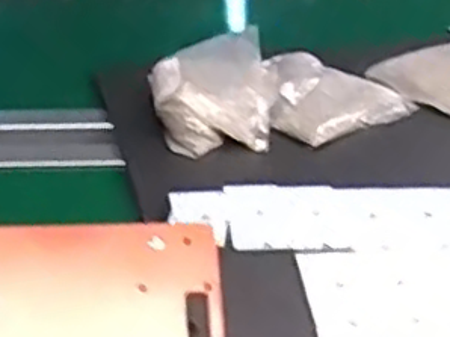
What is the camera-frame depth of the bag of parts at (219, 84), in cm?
91.3
